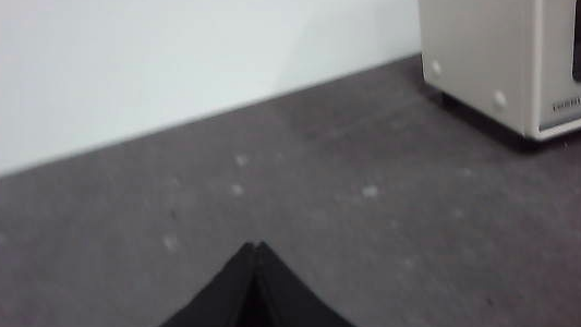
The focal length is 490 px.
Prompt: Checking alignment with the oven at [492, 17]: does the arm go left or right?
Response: From what I can see, right.

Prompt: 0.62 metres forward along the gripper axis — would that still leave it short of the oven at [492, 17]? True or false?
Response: False

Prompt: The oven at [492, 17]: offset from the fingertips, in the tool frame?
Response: Go 0.218 metres to the right, 0.033 metres up and 0.372 metres forward.

